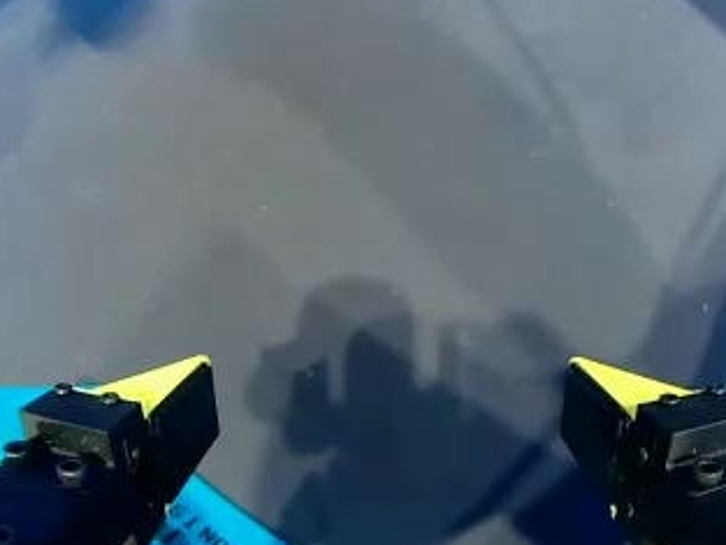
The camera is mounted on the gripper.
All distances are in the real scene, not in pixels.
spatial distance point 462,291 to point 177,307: 18.3 cm.
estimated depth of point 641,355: 28.9 cm.
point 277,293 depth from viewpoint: 30.6 cm.
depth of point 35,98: 33.8 cm.
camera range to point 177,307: 30.7 cm.
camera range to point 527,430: 28.6 cm.
